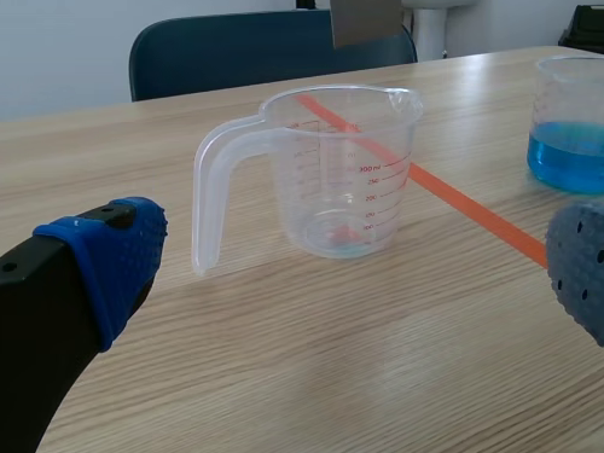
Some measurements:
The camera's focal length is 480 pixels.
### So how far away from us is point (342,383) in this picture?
~214 millimeters

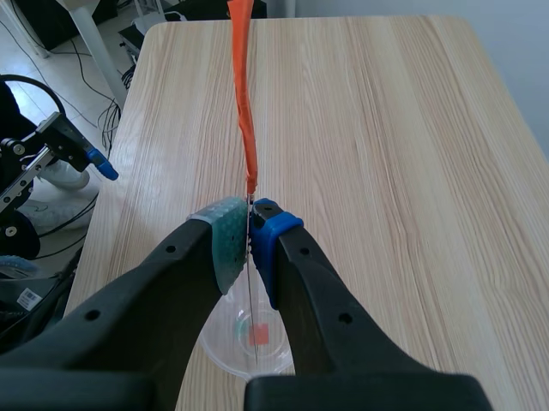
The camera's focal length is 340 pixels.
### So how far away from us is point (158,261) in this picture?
~81 millimeters

